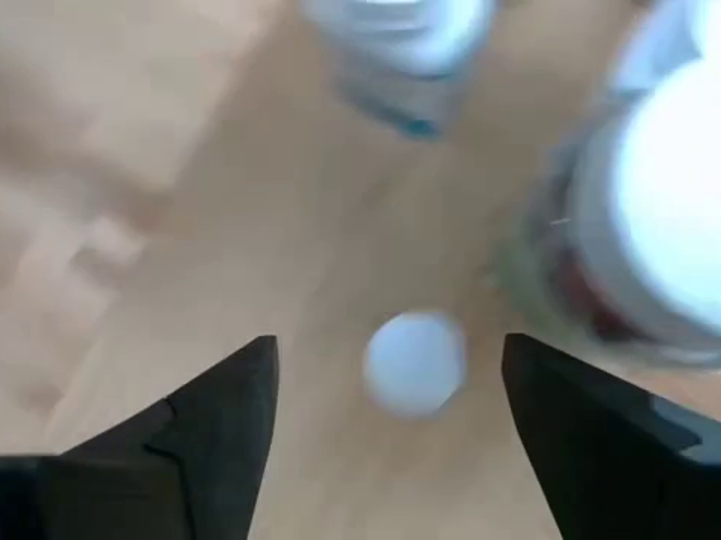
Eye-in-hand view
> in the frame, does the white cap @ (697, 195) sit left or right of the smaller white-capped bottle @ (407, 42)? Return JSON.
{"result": "right"}
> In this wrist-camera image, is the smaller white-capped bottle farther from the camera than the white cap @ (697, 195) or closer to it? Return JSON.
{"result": "farther"}
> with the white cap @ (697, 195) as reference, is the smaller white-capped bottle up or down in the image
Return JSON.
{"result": "up"}
